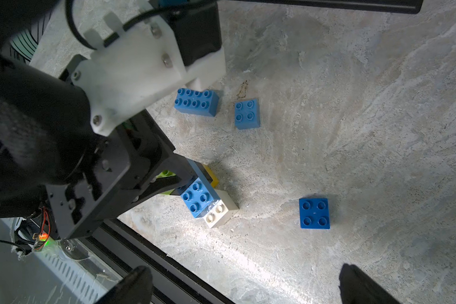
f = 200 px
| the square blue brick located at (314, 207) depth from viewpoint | 22.8 centimeters |
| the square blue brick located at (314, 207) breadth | 3.2 centimeters |
